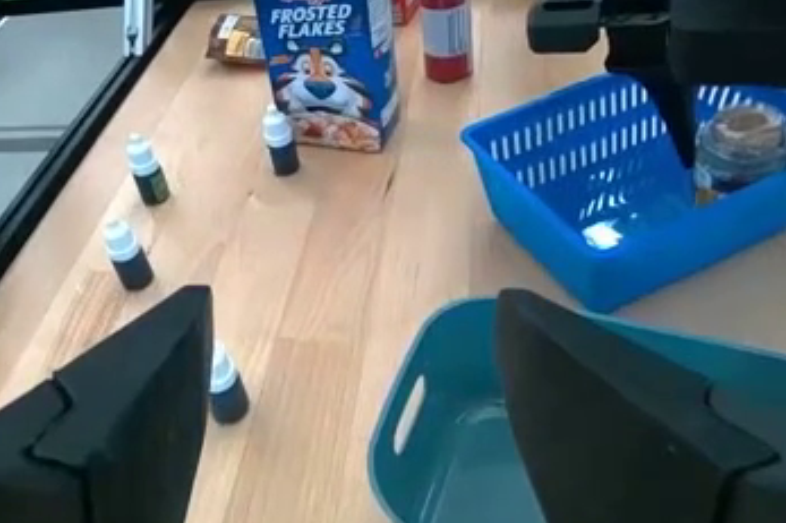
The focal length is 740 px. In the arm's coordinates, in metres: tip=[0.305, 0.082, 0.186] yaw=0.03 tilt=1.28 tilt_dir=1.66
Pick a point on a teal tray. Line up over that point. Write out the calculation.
Teal tray: at (474, 481)
Where the gripper would land: below the image
Gap right in the image: about 0.024 m
Gap up in the image: about 0.089 m
Image right, in the arm's axes = (cos(yaw), sin(yaw)) = (cos(0.03), sin(0.03)) = (1.000, 0.030)
Image up, in the arm's axes = (-sin(yaw), cos(yaw)) = (-0.030, 1.000)
Move = gap right * image right + gap up * image up = 0.024 * (1.000, 0.030) + 0.089 * (-0.030, 1.000) = (0.021, 0.090) m
New position = tip + move = (0.305, 0.082) + (0.021, 0.090) = (0.326, 0.172) m
Length of the move = sqrt(0.021^2 + 0.090^2) = 0.092 m
Lined up already (within 0.02 m)? 0.092 >= 0.02, so no
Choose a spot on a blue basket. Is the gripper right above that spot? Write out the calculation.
Blue basket: at (637, 211)
Where the gripper would land: below the image
Gap right in the image: about 0.139 m
Gap up in the image: about 0.235 m
Image right, in the arm's axes = (cos(yaw), sin(yaw)) = (cos(0.03), sin(0.03)) = (1.000, 0.030)
Image up, in the arm's axes = (-sin(yaw), cos(yaw)) = (-0.030, 1.000)
Move = gap right * image right + gap up * image up = 0.139 * (1.000, 0.030) + 0.235 * (-0.030, 1.000) = (0.132, 0.239) m
New position = tip + move = (0.305, 0.082) + (0.132, 0.239) = (0.437, 0.321) m
Length of the move = sqrt(0.132^2 + 0.239^2) = 0.273 m
Lined up (within 0.02 m)? 0.273 >= 0.02, so no
